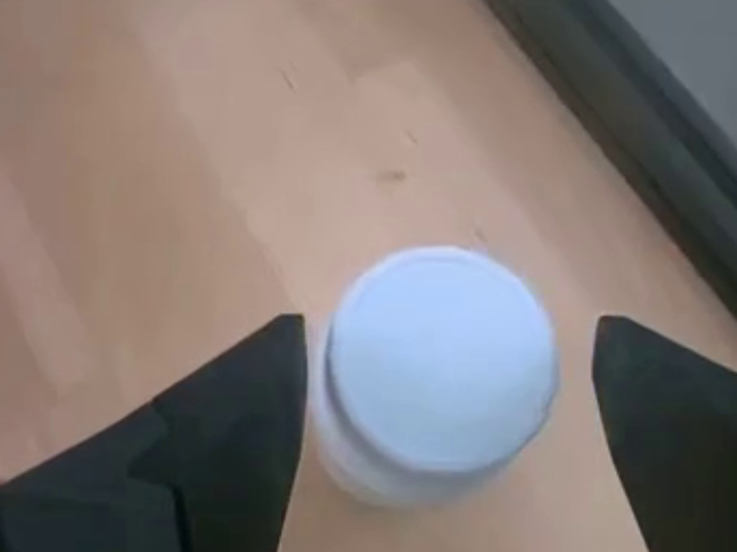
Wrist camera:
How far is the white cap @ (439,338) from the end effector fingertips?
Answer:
0.8 centimetres.
